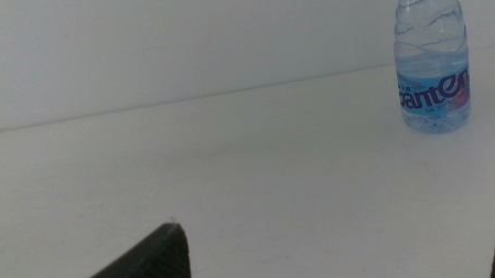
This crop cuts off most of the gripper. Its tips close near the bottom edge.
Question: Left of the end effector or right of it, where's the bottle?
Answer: right

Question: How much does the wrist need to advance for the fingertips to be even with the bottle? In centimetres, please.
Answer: approx. 33.1 cm

